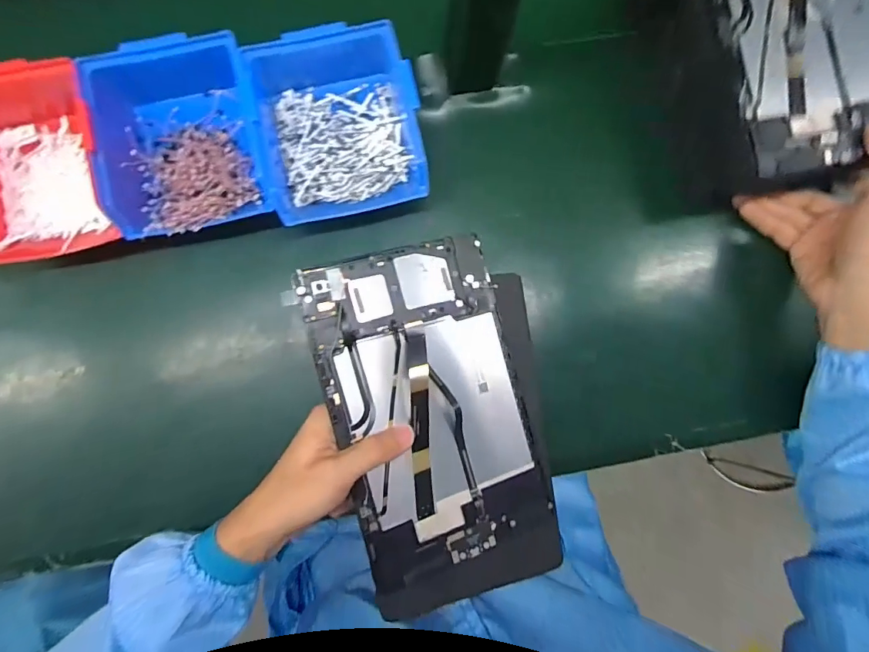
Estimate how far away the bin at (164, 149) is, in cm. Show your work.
Opposite edges: (149, 38), (191, 231)
Physical size ≈ 16.1 cm
Size in pixels = √((191 - 149)² + (231 - 38)²) = 198 px
Focal length ≈ 470 px
Distance from the camera = focal length × physical size / size in pixels = 470 × 16.1 / 198 = 38.2 cm
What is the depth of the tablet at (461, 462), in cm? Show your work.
Opposite edges: (396, 247), (490, 590)
Physical size ≈ 27.2 cm
Size in pixels = √((490 - 396)² + (590 - 247)²) = 356 px
Distance from the camera = focal length × physical size / size in pixels = 470 × 27.2 / 356 = 35.9 cm
